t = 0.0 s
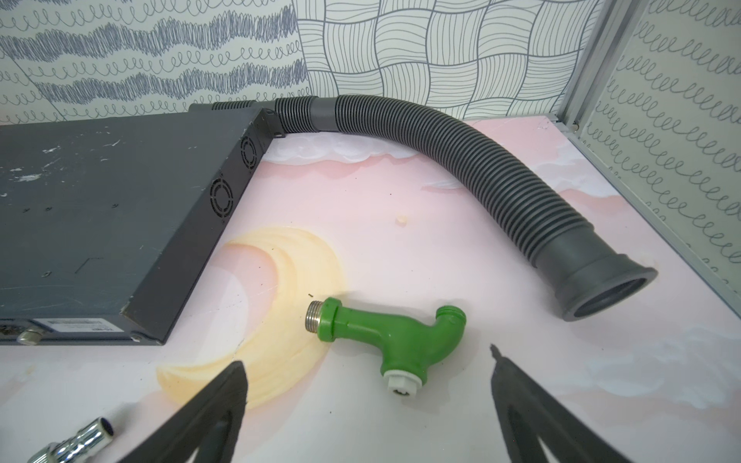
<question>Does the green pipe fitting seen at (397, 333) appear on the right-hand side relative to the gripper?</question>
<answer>yes</answer>
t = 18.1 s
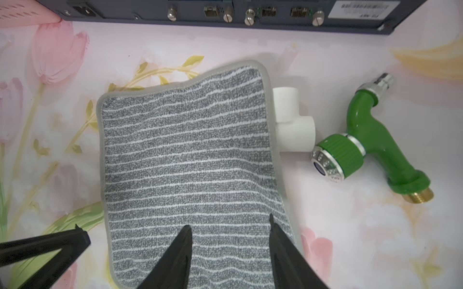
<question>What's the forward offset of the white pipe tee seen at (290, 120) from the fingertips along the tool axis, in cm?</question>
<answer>8.4 cm</answer>
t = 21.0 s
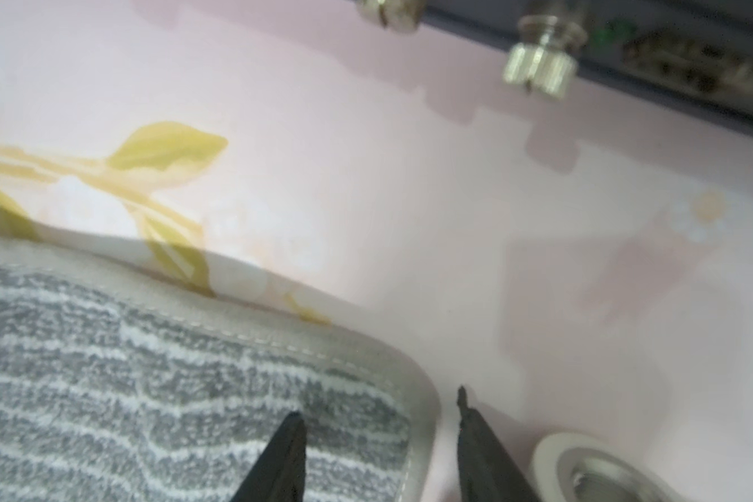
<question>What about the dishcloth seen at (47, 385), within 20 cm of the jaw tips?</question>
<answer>yes</answer>
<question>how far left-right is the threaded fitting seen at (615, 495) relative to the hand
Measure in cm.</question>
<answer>5.5 cm to the right</answer>
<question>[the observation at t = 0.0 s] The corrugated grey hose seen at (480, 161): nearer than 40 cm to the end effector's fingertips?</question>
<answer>yes</answer>
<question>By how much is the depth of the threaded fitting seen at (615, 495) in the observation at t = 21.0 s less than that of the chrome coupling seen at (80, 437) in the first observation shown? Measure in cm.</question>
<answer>5.7 cm</answer>
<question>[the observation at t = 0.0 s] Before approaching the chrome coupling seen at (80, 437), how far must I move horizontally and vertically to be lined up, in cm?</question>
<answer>16.1 cm to the left, then 7.5 cm down</answer>
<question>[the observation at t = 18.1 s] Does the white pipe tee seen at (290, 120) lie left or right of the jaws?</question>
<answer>right</answer>
